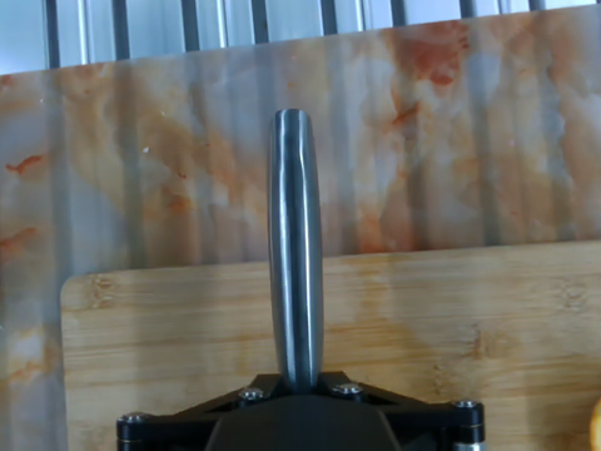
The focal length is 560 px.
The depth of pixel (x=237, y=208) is 32.0 centimetres.
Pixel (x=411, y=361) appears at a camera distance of 29.9 centimetres.
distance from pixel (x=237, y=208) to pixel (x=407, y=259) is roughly 9.9 centimetres
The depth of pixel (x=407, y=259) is 30.4 centimetres.
